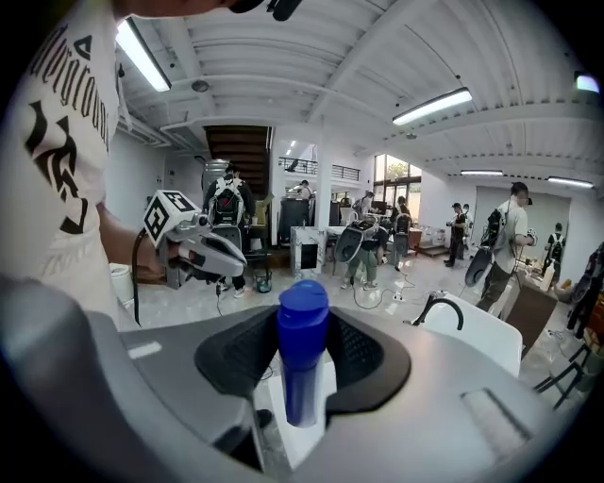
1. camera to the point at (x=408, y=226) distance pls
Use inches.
~103.1 in
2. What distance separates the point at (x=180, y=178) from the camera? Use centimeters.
~322.4 cm
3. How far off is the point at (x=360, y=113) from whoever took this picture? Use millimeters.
~1902 mm
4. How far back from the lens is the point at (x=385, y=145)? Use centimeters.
~266.3 cm
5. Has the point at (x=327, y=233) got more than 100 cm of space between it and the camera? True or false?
true
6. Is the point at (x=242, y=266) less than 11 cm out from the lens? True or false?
false
